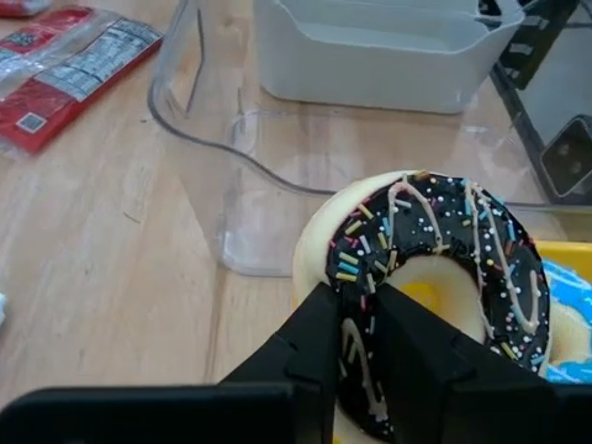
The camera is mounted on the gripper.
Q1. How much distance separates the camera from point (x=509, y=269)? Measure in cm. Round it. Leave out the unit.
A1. 11

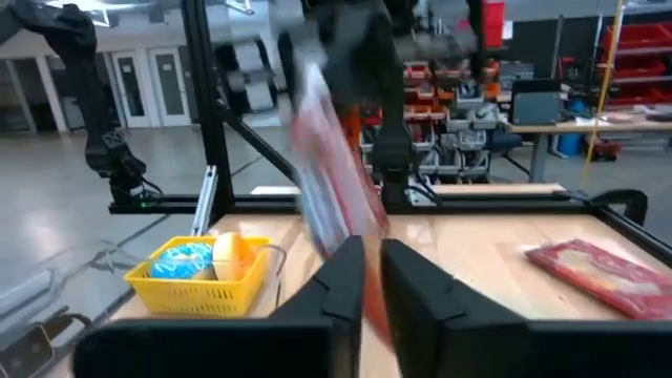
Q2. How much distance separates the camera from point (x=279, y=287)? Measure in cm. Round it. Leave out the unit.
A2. 46

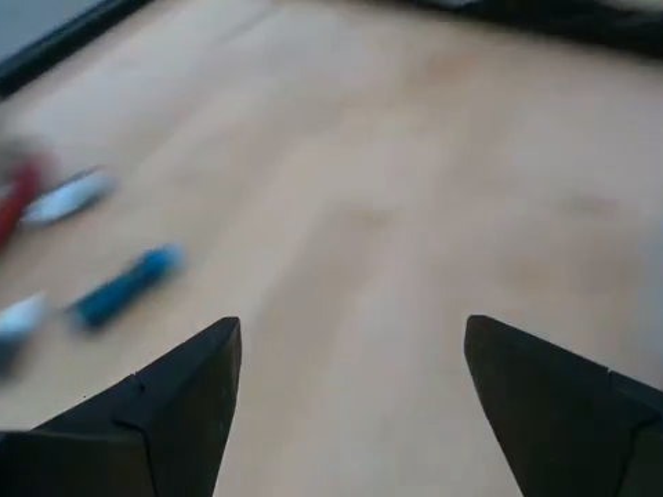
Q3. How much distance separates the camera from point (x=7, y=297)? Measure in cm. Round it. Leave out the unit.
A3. 26

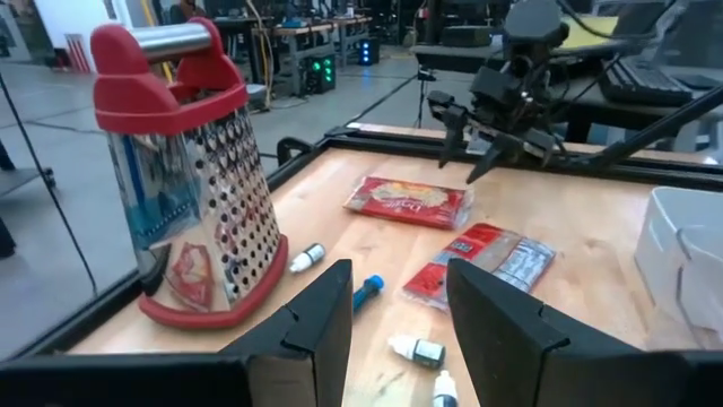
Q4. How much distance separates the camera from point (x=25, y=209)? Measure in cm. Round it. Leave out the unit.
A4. 231

